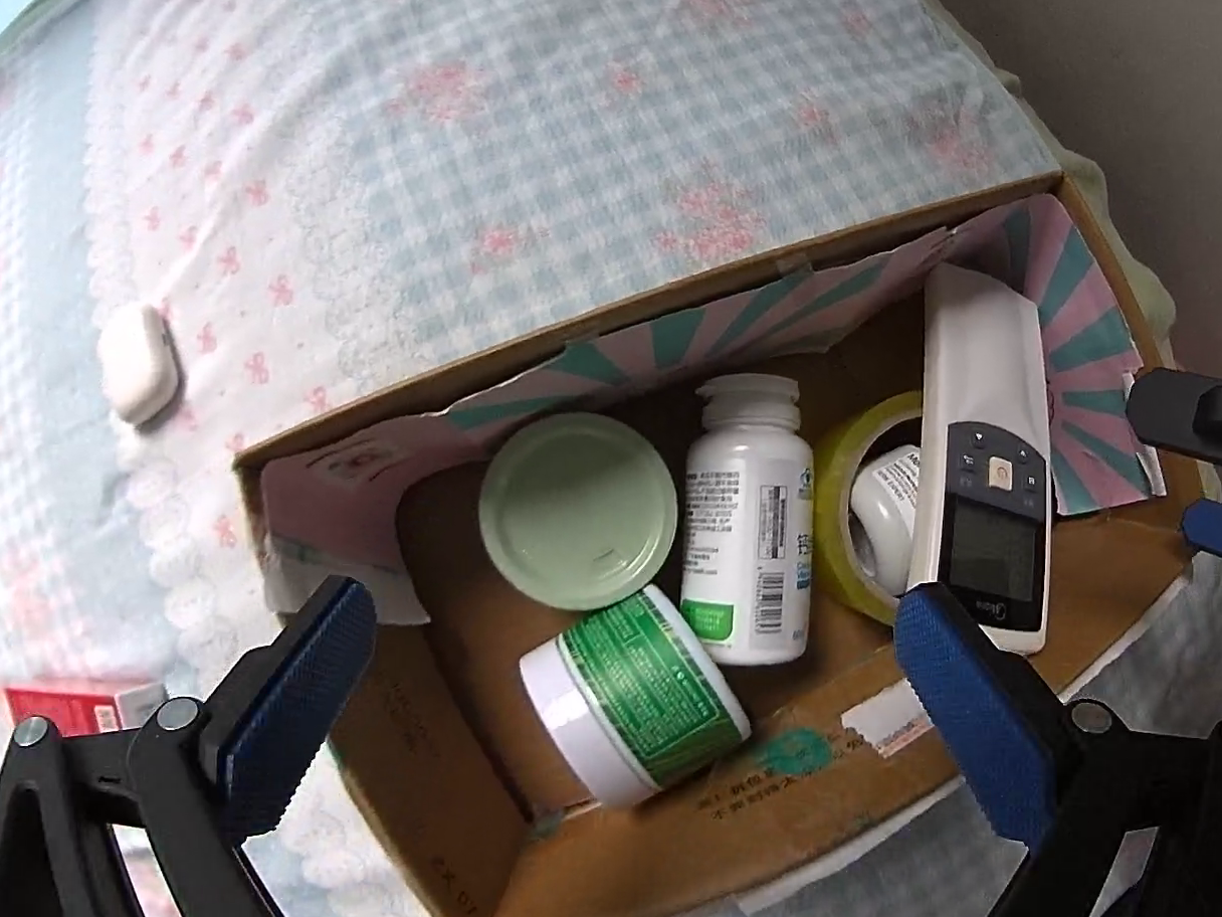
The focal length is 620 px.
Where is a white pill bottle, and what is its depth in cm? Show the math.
Pixel: (749, 518)
Edges: (746, 374), (746, 666)
Size in the image = 666 - 374 = 292 px
Actual size ≈ 10.7 cm
Depth = focal length × actual size / size in the image = 620 × 10.7 / 292 = 22.7 cm
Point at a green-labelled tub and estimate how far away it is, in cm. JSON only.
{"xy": [638, 709], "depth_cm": 17.6}
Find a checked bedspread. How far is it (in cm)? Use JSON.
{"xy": [457, 96], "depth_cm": 28.2}
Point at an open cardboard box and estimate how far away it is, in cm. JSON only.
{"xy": [849, 840], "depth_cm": 14.6}
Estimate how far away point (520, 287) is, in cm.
26.9
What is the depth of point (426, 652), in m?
0.221
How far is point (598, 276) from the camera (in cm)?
27.3
